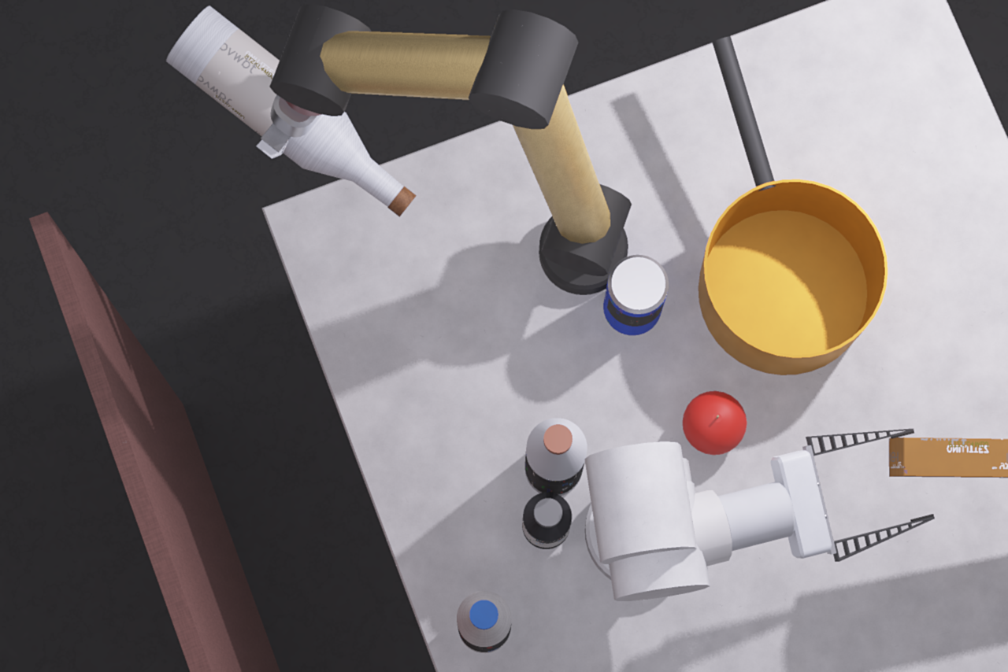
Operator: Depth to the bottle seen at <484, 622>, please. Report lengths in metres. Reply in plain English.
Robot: From the viewpoint of this photo, the bottle seen at <484, 622> is 2.52m away.
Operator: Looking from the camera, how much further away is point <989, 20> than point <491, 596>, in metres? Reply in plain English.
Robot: The difference in camera distance, point <989, 20> minus point <491, 596>, is 1.19m.
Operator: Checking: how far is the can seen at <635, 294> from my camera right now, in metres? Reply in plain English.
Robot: The can seen at <635, 294> is at a depth of 2.62m.
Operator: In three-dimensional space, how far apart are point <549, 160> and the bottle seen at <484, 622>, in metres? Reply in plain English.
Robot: A string stretched from point <549, 160> to the bottle seen at <484, 622> would measure 0.51m.
